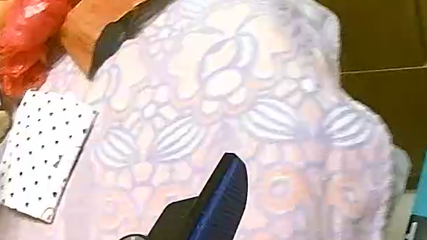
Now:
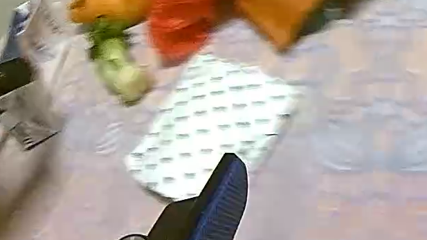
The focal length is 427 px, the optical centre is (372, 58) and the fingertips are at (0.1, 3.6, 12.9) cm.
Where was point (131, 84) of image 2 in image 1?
out of view
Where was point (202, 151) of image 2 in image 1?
[30, 169]
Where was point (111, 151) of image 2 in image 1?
out of view
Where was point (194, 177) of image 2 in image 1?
[26, 190]
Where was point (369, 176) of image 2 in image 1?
[136, 169]
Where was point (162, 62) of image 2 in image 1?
[15, 103]
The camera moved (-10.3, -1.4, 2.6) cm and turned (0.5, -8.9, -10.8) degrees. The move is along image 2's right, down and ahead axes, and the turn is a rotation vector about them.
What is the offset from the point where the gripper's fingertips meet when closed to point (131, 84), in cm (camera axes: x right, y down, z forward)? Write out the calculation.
Same point in image 1: out of view, so can't triangulate
Estimated depth: about 24.4 cm
Right of the camera: about -15.6 cm
Down from the camera: about 1.7 cm
From the fingertips = (right, down, depth) - fingertips = (-15.6, 1.7, 24.4) - (0.1, 3.6, 12.9) = (-15.7, -1.9, 11.5) cm
Between the fingers? no
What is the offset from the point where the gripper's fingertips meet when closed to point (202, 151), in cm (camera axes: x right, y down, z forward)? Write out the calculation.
Same point in image 1: (30, 169)
Lens distortion: too large to triangulate
Estimated depth: about 20.2 cm
Right of the camera: about -8.7 cm
Down from the camera: about 4.8 cm
From the fingertips = (right, down, depth) - fingertips = (-8.7, 4.8, 20.2) - (0.1, 3.6, 12.9) = (-8.8, 1.2, 7.3) cm
Between the fingers? no
